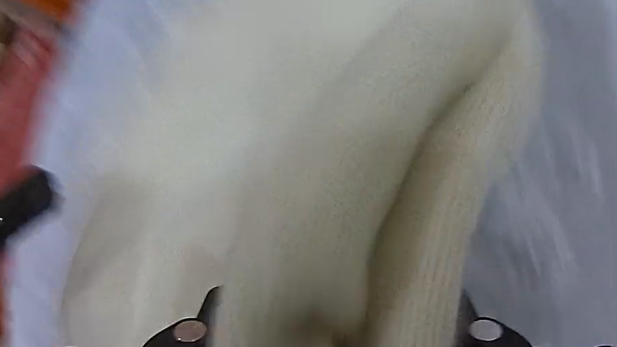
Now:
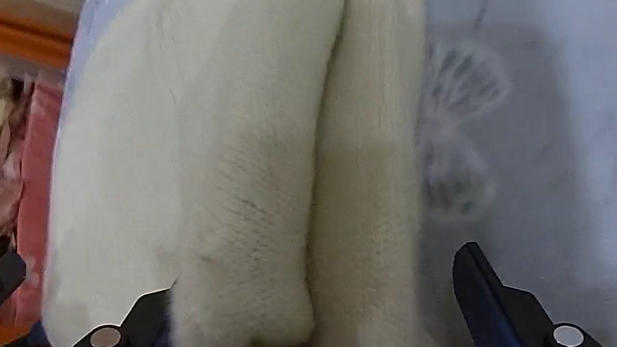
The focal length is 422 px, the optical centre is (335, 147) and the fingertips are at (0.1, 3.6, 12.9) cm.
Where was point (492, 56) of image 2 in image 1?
[583, 138]
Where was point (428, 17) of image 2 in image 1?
[539, 117]
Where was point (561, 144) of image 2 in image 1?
out of view
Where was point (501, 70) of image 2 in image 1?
[589, 152]
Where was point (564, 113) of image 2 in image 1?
out of view
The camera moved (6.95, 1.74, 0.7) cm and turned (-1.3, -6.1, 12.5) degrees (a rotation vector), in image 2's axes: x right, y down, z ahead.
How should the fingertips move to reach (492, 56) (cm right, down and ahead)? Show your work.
Same point in image 1: (583, 138)
Lens distortion: too large to triangulate
Depth ≈ 13.3 cm
Right of the camera ≈ 5.3 cm
Down from the camera ≈ -3.1 cm
From the fingertips = (right, down, depth) - fingertips = (5.3, -3.1, 13.3) - (0.1, 3.6, 12.9) = (5.2, -6.7, 0.4) cm
Would closing now pinch that exact spot? no
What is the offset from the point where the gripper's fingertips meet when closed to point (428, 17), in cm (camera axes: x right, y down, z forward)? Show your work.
Same point in image 1: (539, 117)
Lens distortion: too large to triangulate
Depth ≈ 15.2 cm
Right of the camera ≈ 3.5 cm
Down from the camera ≈ -4.9 cm
From the fingertips = (right, down, depth) - fingertips = (3.5, -4.9, 15.2) - (0.1, 3.6, 12.9) = (3.4, -8.5, 2.3) cm
Would closing now pinch that exact spot? no
